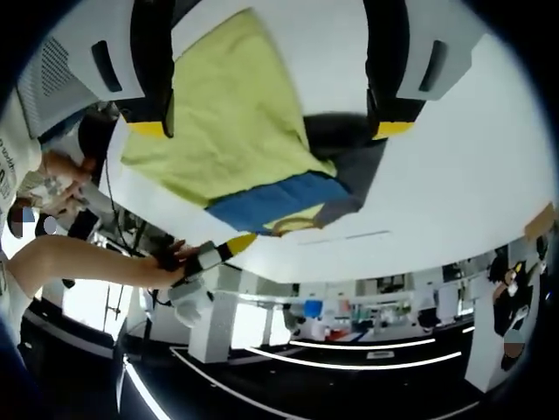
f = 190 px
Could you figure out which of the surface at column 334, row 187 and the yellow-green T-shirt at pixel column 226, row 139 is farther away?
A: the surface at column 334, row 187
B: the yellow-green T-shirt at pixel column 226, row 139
A
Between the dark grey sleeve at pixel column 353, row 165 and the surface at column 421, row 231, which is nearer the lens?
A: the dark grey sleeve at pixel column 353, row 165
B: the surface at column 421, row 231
A
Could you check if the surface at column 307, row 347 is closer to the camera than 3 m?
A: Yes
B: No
B
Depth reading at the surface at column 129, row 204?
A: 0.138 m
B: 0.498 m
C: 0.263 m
B
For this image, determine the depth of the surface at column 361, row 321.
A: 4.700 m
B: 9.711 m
A
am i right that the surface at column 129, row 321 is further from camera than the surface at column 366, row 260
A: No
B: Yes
B
